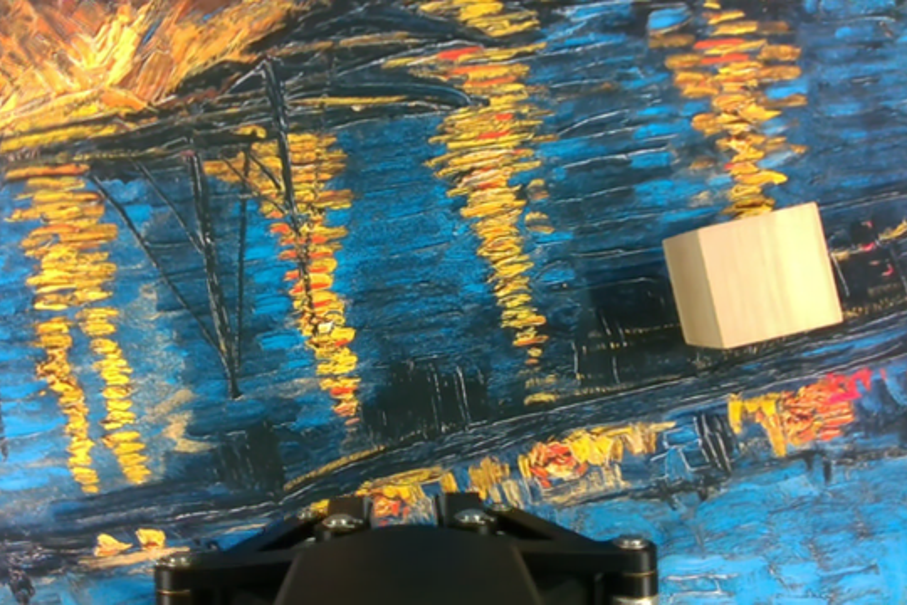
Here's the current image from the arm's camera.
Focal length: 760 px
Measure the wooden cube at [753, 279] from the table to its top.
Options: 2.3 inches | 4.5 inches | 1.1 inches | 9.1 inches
2.3 inches
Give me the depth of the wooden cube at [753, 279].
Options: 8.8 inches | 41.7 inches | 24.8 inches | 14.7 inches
14.7 inches
